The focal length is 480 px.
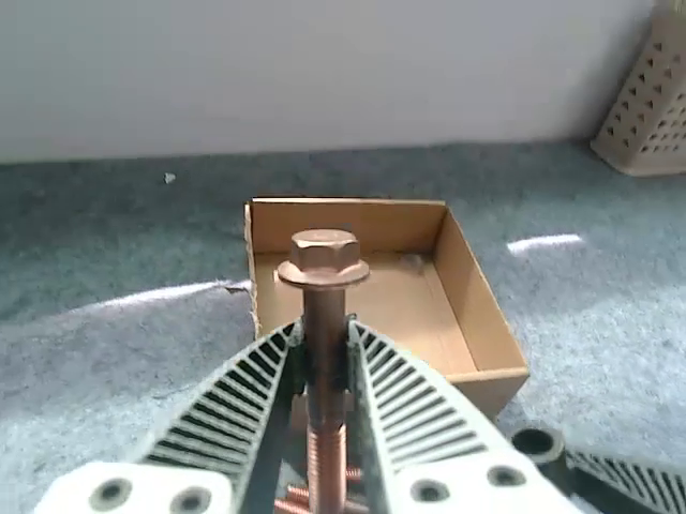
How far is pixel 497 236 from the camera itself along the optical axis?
0.45 m

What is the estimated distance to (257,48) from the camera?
39.9 cm

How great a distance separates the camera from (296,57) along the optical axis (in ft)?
1.36

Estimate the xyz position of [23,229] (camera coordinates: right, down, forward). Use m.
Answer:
(-0.238, -0.020, 0.360)

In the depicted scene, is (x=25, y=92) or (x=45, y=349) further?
(x=25, y=92)

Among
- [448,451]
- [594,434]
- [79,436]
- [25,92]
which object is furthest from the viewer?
[25,92]

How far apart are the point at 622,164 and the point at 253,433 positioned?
0.60 m

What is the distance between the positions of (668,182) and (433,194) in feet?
1.02

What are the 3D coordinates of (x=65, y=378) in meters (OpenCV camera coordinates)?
(-0.164, 0.072, 0.287)

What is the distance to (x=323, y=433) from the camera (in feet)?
0.39

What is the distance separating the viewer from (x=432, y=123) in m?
0.52

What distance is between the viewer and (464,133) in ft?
1.77

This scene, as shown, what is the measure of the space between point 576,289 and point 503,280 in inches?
2.57

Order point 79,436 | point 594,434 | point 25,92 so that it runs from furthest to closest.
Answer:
point 25,92 → point 594,434 → point 79,436

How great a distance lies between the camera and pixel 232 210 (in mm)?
412

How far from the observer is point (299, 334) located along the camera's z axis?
0.402 ft

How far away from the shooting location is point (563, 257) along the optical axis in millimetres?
442

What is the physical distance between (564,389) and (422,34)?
319 mm

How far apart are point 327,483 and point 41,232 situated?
0.33 meters

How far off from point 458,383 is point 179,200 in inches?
10.76

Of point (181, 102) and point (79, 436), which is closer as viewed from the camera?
point (79, 436)

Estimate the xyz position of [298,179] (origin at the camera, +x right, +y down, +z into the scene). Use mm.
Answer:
(-42, -74, 456)

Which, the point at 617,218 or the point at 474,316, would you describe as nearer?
the point at 474,316
